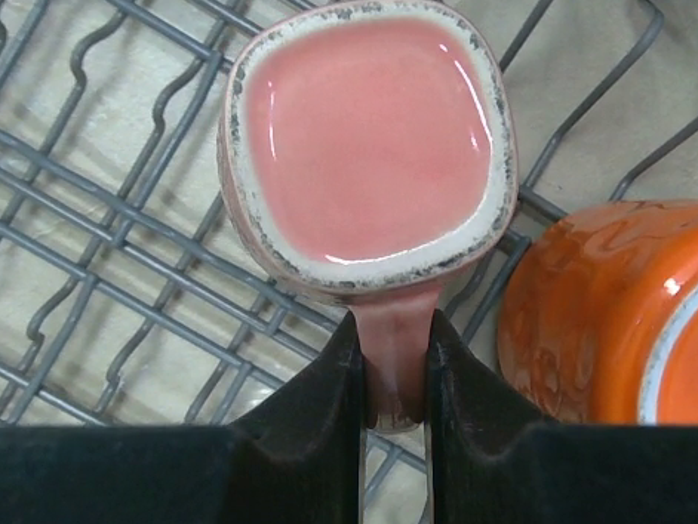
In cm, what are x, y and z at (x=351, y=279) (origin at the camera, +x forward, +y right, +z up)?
(8.9, 0.1, -0.3)

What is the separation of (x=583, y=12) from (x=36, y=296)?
21.3 centimetres

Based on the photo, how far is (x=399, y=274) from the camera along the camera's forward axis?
0.291 ft

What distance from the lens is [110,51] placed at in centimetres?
20.2

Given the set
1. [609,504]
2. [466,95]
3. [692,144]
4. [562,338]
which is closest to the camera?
[609,504]

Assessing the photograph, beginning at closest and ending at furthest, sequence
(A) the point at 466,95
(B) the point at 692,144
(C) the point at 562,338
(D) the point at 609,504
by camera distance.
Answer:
(D) the point at 609,504
(A) the point at 466,95
(C) the point at 562,338
(B) the point at 692,144

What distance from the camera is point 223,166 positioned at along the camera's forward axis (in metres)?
0.092

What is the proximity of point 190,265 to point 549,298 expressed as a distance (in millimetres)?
122

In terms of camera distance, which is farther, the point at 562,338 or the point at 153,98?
the point at 153,98

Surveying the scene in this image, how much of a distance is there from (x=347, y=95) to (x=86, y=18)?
0.155 metres

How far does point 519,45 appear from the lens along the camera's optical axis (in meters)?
0.192

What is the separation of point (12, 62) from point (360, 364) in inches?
6.75

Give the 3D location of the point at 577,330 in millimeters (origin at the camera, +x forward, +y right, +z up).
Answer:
(127, 52, -16)

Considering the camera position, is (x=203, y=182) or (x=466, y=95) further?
(x=203, y=182)

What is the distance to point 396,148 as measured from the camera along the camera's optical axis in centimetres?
8.7

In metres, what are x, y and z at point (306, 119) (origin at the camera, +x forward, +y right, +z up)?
(0.088, -0.006, 0.021)

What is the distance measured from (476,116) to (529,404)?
4.4 cm

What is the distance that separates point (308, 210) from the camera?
0.293ft

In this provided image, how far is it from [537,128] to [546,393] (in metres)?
0.097

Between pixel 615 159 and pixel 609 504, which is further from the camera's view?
pixel 615 159

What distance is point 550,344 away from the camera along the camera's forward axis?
14.2 cm

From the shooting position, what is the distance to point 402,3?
0.277 ft

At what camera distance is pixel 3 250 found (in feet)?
0.691
